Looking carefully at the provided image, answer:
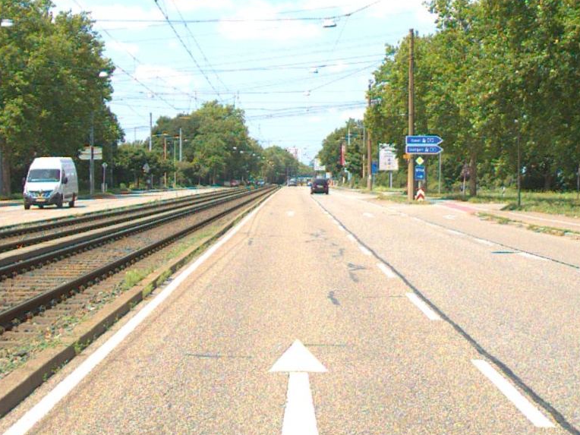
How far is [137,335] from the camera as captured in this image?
12149 millimetres

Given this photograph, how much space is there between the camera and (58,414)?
8.16 meters

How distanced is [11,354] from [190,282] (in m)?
7.83

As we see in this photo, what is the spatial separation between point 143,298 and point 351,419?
7.52m

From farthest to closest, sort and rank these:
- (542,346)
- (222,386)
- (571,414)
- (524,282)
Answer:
(524,282) > (542,346) > (222,386) > (571,414)

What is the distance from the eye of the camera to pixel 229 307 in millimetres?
14826

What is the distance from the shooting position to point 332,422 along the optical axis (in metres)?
7.85

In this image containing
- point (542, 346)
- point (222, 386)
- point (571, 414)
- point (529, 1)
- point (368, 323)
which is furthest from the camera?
point (529, 1)

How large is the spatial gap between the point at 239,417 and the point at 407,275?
39.4ft

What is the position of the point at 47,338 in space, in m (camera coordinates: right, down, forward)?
(-2.22, 1.05, 11.32)

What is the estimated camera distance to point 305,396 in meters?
8.83

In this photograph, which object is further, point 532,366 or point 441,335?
point 441,335

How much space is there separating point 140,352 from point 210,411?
2726 millimetres

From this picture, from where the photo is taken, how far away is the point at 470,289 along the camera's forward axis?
1780 centimetres

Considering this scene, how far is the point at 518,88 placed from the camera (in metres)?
60.9

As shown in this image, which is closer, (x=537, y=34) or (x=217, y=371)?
(x=217, y=371)

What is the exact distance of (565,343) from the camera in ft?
39.3

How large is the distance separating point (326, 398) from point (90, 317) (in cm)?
457

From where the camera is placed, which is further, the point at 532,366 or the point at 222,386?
the point at 532,366

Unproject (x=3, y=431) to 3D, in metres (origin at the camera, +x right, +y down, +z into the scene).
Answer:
(-1.74, 1.24, 7.56)

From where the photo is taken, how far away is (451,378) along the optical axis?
974cm

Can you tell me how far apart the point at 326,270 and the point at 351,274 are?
981mm

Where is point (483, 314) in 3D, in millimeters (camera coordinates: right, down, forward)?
(2290, 1099, 14505)
